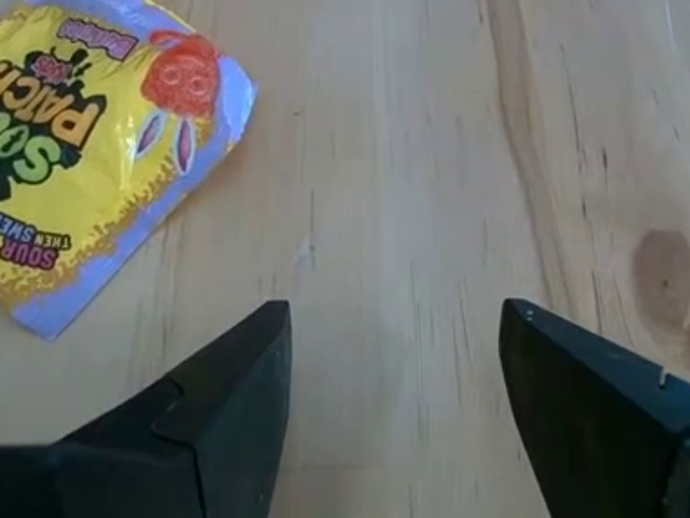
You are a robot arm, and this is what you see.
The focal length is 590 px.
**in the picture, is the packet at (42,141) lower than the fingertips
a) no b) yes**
a

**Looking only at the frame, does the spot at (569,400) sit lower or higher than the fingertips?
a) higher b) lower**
b

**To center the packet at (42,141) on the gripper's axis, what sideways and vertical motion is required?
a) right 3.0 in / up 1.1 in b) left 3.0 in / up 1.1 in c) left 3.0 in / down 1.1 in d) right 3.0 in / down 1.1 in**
b

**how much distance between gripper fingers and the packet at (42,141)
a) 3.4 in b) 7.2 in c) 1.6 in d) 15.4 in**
a

